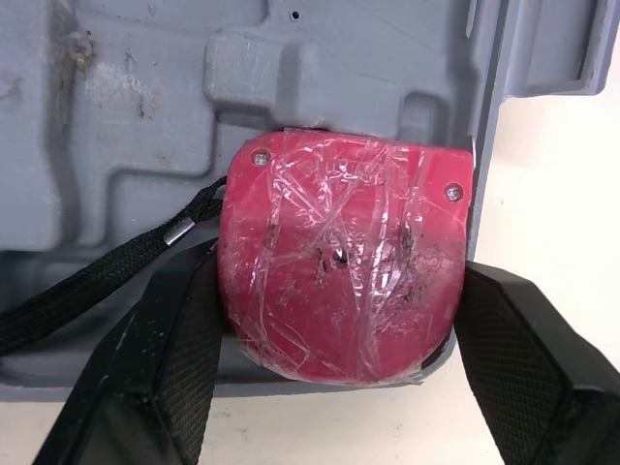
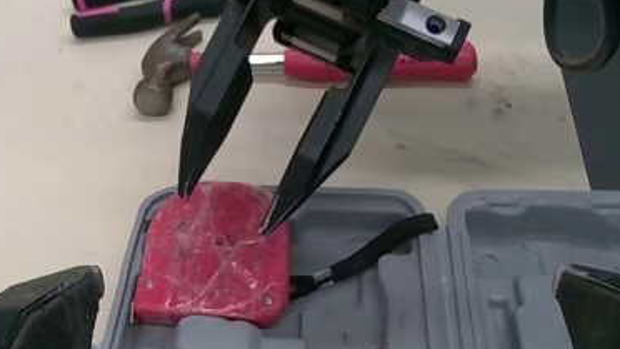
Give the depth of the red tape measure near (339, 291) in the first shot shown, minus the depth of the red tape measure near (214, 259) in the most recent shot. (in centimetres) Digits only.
-17.2
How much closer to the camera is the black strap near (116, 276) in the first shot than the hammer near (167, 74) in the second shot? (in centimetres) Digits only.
26.2
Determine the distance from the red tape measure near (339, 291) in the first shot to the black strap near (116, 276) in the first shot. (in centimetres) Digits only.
5.2
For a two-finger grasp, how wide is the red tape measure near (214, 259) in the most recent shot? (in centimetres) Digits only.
5.8
